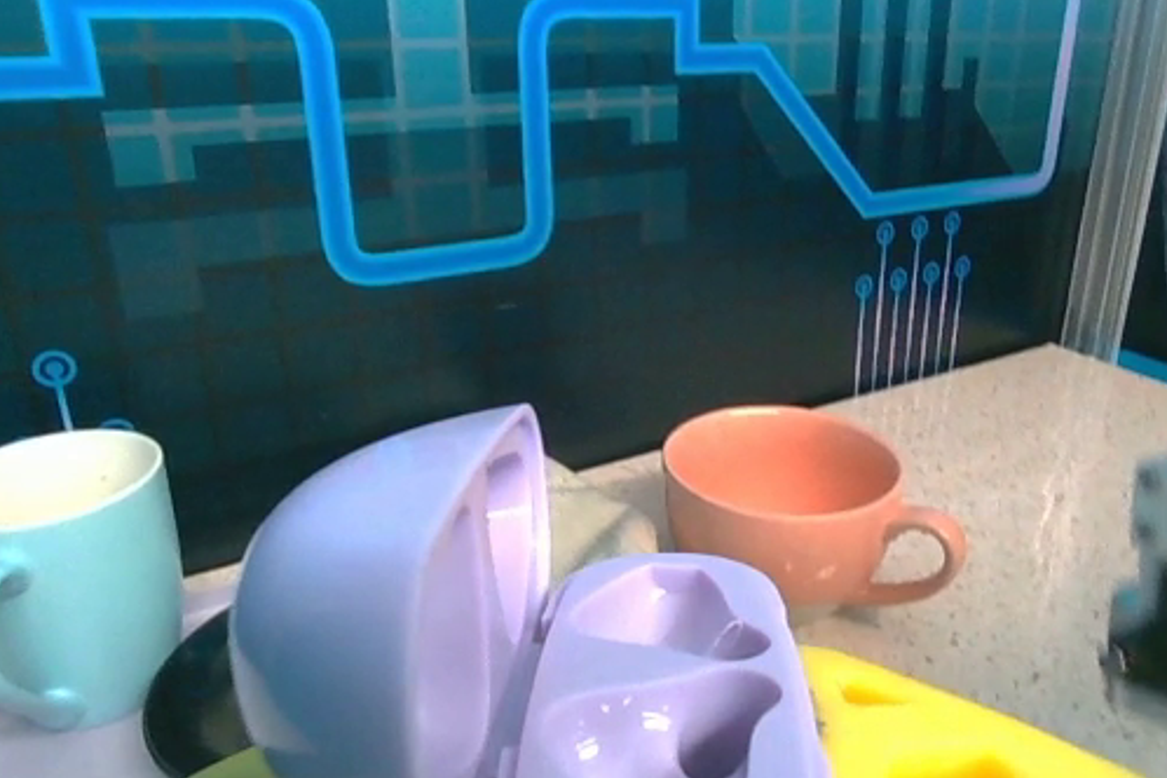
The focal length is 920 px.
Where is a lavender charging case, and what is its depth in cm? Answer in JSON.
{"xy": [654, 729], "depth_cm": 6.4}
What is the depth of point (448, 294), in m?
0.520
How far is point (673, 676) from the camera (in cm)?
6.6
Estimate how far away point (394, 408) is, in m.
0.523
